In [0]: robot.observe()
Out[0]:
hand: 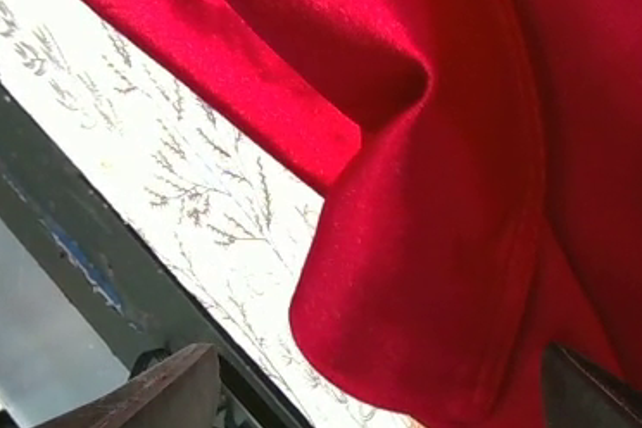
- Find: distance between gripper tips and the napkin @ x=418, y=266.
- 25 millimetres
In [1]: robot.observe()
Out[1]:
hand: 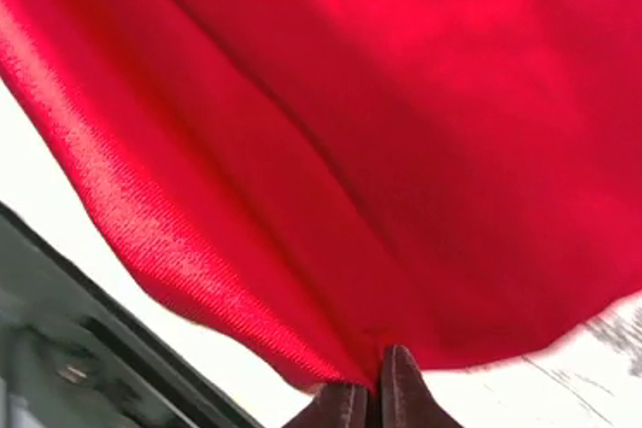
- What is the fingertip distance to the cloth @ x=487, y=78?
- 112 millimetres
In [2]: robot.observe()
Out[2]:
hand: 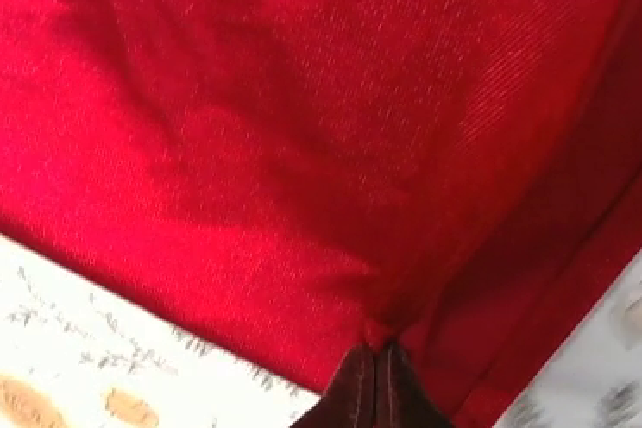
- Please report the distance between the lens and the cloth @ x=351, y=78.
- 117 millimetres
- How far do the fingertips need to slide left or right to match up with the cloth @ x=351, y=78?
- 4 millimetres to the left
